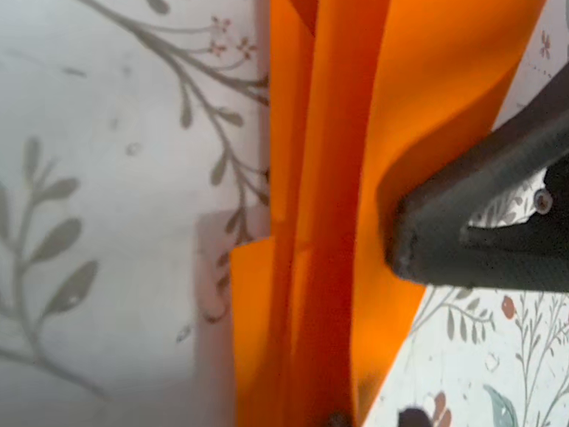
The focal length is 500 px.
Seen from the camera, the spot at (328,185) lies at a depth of 8.8 centimeters.
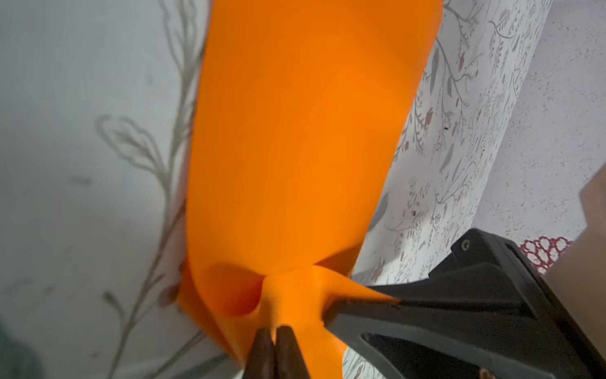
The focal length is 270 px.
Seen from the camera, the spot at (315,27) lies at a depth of 6.9 centimeters.
